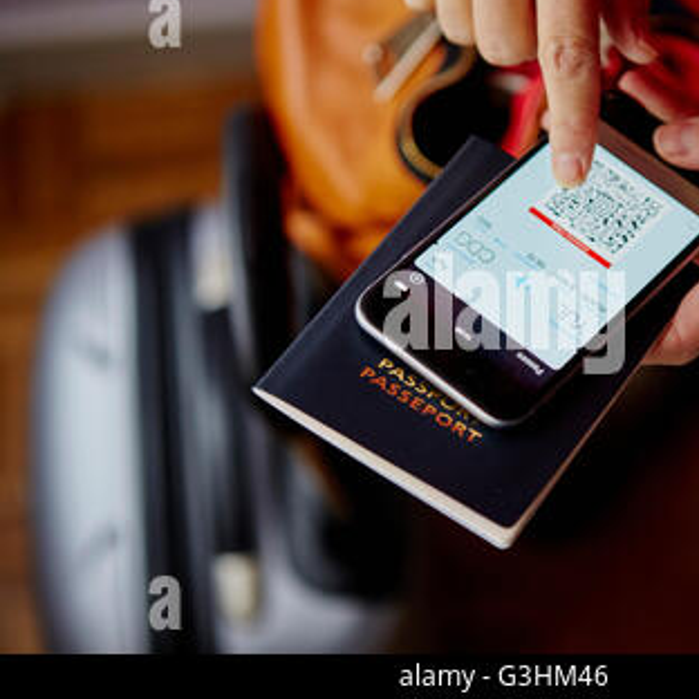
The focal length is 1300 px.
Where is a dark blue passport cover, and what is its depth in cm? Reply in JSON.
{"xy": [426, 422], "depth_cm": 32.1}
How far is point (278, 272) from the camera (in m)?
0.412
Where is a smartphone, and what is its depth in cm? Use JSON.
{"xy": [541, 274], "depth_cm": 33.3}
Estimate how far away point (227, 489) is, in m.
0.484
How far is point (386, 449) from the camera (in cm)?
31.8
